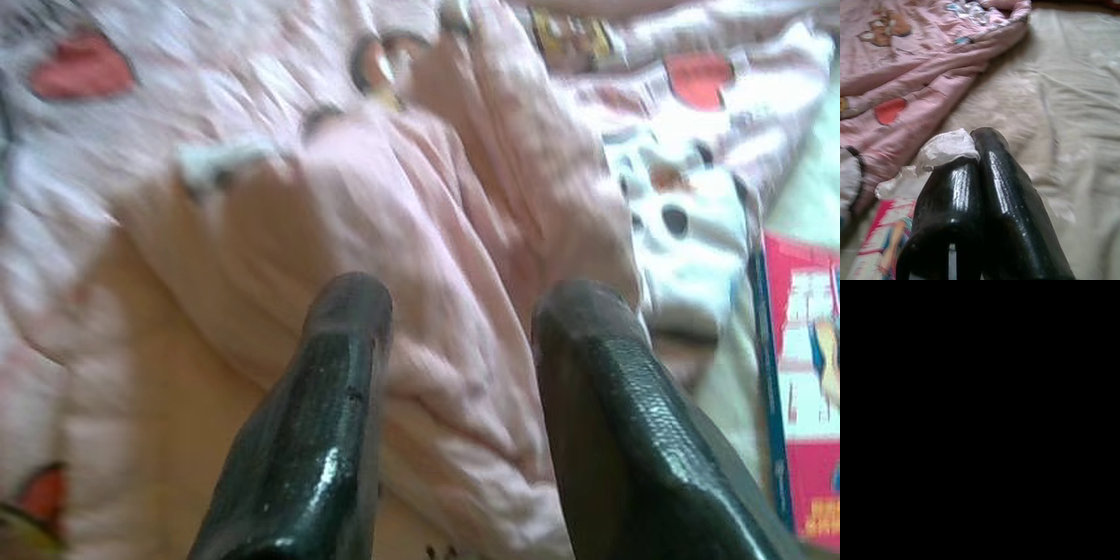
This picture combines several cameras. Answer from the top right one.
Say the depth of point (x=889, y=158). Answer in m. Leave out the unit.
0.306

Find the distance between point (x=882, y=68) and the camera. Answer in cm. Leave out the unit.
41.8

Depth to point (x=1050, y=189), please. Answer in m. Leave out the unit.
0.306

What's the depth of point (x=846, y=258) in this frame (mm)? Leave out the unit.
246

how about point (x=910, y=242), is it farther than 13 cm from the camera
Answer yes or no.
No.

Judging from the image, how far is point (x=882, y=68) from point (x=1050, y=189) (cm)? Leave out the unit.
35.5

